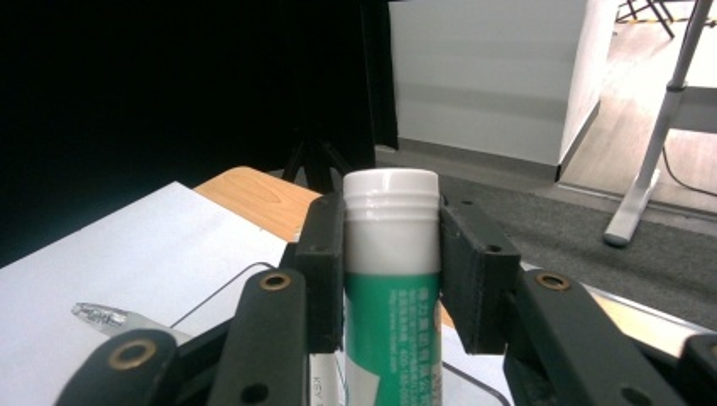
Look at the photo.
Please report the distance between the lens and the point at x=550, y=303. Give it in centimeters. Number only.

6.4

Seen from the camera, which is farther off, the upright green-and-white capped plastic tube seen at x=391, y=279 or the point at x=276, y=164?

point at x=276, y=164

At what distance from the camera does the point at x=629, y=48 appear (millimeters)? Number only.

2747

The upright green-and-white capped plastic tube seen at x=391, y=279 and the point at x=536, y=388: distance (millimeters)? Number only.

35

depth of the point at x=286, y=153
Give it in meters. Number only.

1.406

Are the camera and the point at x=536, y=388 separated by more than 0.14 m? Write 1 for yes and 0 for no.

0

